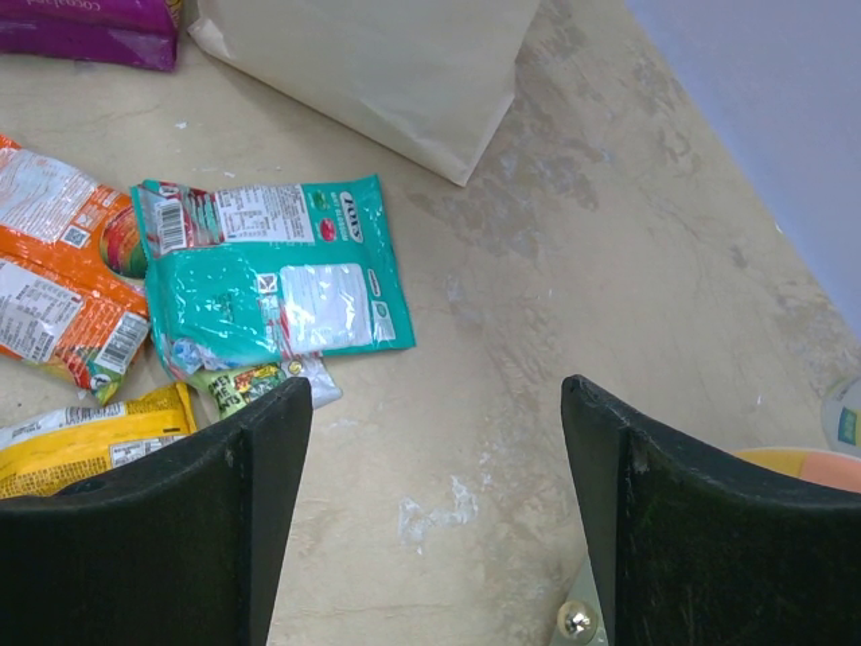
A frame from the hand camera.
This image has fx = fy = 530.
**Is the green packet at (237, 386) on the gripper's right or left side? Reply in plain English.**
The lateral correction needed for the green packet at (237, 386) is to the left.

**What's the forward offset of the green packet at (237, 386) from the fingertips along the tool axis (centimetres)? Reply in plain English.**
The forward distance from the fingertips along the approach axis to the green packet at (237, 386) is 10.3 centimetres.

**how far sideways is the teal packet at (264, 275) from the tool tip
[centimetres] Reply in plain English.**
The lateral offset of the teal packet at (264, 275) from the gripper fingertips is 11.3 centimetres to the left.

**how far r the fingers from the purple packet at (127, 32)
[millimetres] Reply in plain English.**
The separation between the fingertips and the purple packet at (127, 32) measures 402 millimetres.

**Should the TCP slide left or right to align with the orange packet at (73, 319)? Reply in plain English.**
Relative to the end effector, the orange packet at (73, 319) falls on the left.

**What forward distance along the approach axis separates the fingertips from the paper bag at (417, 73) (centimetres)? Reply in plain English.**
In the gripper's forward direction, the gap from the tips to the paper bag at (417, 73) measures 27.3 centimetres.

